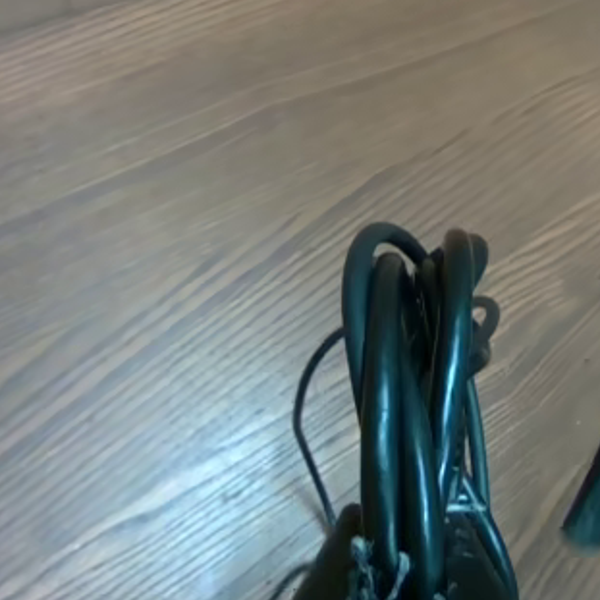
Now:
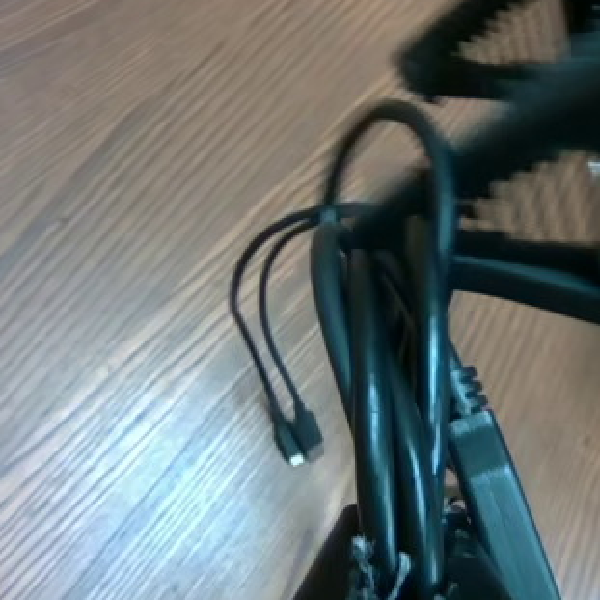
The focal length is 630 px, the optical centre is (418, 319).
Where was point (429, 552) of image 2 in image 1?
on the gripper
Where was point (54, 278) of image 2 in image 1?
[290, 298]
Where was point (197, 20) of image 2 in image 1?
[451, 106]
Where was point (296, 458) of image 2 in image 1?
hidden
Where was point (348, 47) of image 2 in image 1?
[574, 157]
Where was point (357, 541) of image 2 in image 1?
on the gripper
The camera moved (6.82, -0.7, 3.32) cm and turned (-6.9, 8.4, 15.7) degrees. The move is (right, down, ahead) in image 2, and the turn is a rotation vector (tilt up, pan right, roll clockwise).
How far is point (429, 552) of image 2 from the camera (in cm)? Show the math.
Same point in image 1: it moves with the camera, so can't triangulate
Estimated depth ≈ 7.9 cm
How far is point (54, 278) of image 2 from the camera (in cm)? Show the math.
Same point in image 1: (290, 298)
Lens distortion: small
Corrected for the turn = (290, 298) rotated by (6.9, -8.4, -15.7) degrees = (178, 270)
Parallax in x = 178 - 54 = 124 px
Pixels from centre = 178 - 418 = -240 px
Depth = (focal length * move right - pixels from centre * move ahead) / parallax = (630 * 6.82 - (-240) * 3.32) / 124 = (4296.6 - (-796.8)) / 124 = 5093.4 / 124 = 41.1 cm
